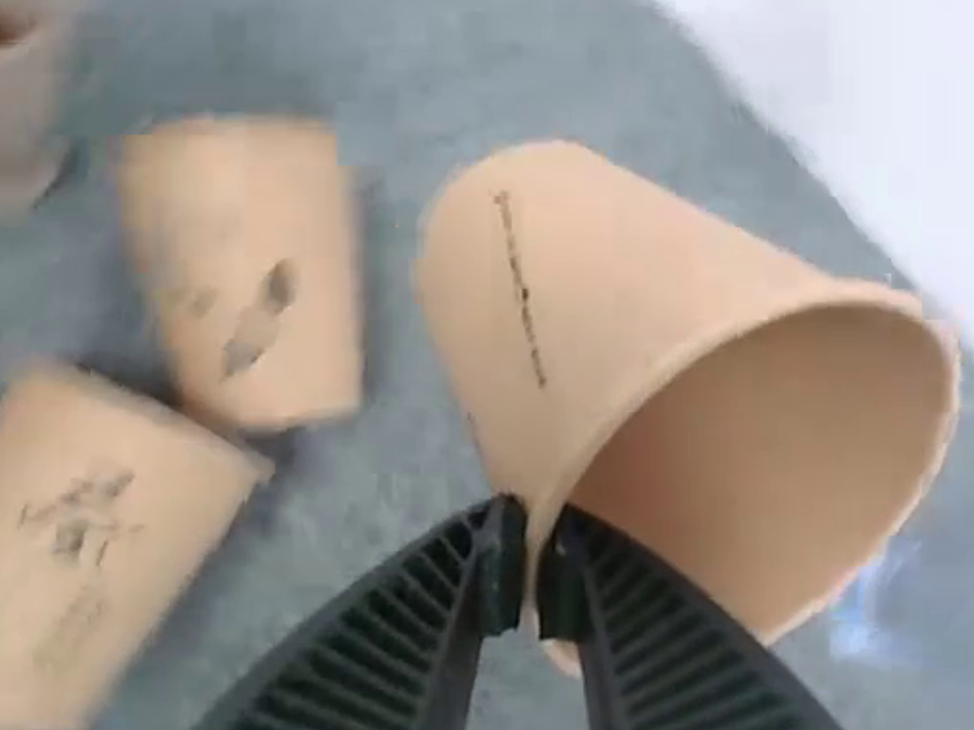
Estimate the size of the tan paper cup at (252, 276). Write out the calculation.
Actual size ≈ 8.9 cm
Edge pixels: (221, 120), (282, 428)
Size in pixels = √((282 − 221)² + (428 − 120)²) = 314 px
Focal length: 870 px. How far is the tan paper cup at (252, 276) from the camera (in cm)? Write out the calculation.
Distance from the camera = focal length × actual size ÷ size in pixels = 870 × 8.9 ÷ 314 = 24.7 cm
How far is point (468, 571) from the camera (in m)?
0.113
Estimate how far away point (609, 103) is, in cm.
41.9
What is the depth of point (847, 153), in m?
0.472
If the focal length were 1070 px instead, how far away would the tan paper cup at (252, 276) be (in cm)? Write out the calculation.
Distance from the camera = focal length × actual size ÷ size in pixels = 1070 × 8.9 ÷ 314 = 30.3 cm
